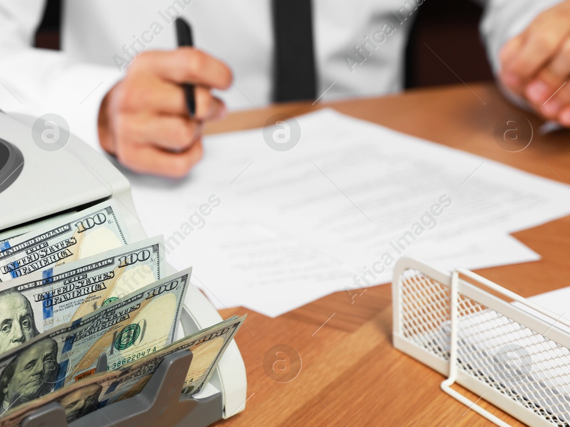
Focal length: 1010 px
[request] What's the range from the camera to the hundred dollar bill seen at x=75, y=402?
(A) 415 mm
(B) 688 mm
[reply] A
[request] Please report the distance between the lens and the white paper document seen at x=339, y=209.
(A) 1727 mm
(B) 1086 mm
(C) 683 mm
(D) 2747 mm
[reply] C
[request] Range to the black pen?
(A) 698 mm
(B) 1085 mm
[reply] A
